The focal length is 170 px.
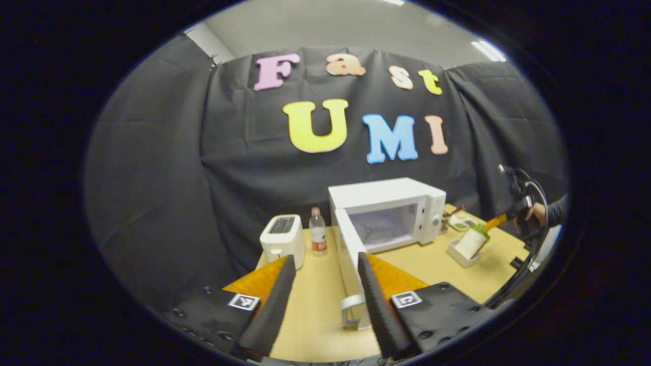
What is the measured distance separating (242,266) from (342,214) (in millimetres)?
930

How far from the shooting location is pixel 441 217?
0.55m

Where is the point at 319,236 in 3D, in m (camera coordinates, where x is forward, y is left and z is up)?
(0.619, 0.022, -0.229)

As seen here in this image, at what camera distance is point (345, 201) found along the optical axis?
0.59 metres

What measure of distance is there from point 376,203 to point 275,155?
56.7cm

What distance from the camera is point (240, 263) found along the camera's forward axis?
0.89m

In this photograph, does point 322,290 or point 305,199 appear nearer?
point 322,290

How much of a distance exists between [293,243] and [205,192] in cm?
61.5

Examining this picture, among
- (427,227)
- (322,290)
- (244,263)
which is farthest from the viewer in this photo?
(244,263)

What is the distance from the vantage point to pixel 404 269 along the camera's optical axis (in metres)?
0.49

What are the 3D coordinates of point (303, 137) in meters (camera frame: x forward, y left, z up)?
(0.815, 0.111, 0.290)

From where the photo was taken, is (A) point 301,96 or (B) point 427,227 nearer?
(B) point 427,227

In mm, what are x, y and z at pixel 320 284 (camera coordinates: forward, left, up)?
(471, 17, -392)

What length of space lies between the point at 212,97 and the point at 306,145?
729mm

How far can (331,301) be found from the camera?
1.267 ft

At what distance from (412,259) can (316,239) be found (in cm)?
41.5

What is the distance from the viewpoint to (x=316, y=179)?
0.86m

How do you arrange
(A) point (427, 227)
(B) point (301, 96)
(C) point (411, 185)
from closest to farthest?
(A) point (427, 227) → (C) point (411, 185) → (B) point (301, 96)

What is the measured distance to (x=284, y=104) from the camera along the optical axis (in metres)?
0.78

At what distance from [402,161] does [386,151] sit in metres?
0.13

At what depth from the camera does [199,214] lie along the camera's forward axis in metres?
0.65

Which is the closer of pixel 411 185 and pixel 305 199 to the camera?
pixel 411 185

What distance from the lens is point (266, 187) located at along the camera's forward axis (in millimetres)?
818
